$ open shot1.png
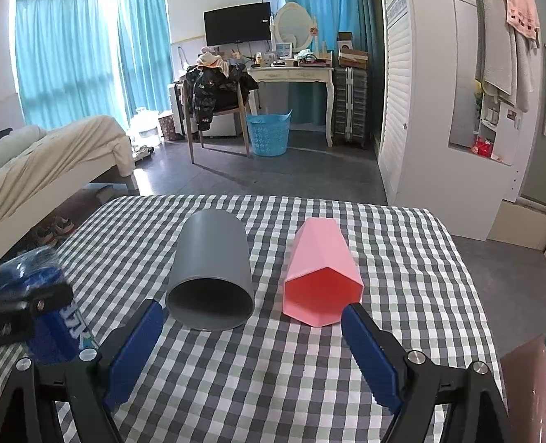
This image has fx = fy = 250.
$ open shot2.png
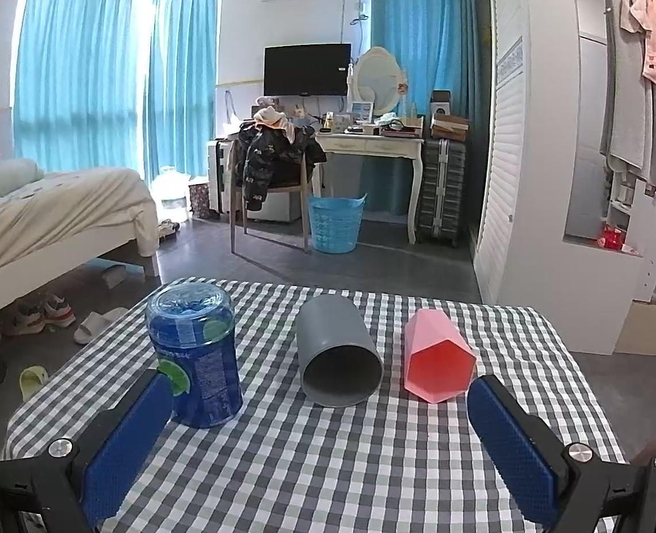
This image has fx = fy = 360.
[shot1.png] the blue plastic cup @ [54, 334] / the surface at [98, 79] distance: 3.7m
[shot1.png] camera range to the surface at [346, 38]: 1.9m
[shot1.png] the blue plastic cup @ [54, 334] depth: 0.1m
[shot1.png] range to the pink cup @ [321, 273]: 0.2m
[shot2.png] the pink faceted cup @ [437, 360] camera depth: 0.3m
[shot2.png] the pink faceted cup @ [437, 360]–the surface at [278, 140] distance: 1.6m
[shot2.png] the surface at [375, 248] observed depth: 2.3m
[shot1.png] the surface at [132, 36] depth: 2.4m
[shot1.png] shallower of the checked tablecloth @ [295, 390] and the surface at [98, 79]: the checked tablecloth @ [295, 390]
